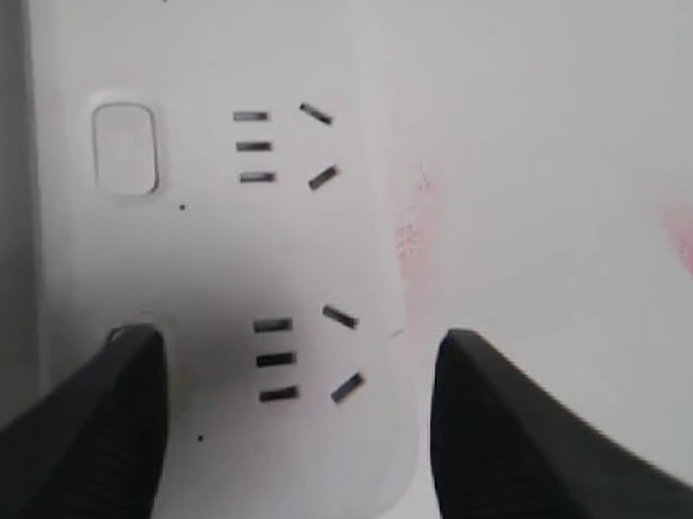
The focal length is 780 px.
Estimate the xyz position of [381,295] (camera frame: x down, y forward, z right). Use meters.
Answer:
(0.007, 0.167, 0.007)

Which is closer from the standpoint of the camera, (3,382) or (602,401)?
(3,382)

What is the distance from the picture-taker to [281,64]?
16.2cm

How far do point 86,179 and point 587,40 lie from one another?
164mm

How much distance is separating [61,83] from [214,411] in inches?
2.65

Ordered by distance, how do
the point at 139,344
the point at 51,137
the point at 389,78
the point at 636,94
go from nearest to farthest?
the point at 139,344
the point at 51,137
the point at 389,78
the point at 636,94

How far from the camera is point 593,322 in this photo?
0.751 feet

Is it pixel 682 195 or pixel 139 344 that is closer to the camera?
pixel 139 344

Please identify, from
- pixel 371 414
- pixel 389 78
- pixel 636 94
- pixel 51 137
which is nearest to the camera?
pixel 51 137

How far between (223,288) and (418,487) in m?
0.081

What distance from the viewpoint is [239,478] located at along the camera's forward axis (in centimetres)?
14.6

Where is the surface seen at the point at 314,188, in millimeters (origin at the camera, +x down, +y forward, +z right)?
(-15, 162, -7)

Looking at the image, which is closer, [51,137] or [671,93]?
[51,137]

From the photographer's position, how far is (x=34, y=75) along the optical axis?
0.141 meters

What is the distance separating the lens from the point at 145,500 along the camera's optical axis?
109 millimetres

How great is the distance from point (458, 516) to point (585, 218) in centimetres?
14.0

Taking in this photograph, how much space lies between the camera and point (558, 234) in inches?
8.96

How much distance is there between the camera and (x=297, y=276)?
6.23 inches

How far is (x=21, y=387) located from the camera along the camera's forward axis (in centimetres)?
16.1

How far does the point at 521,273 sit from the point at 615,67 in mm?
75

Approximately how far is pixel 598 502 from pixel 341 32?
12.2 centimetres

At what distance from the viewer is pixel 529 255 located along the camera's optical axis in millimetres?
223

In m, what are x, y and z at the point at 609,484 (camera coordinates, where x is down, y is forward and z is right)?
(0.021, 0.078, 0.025)
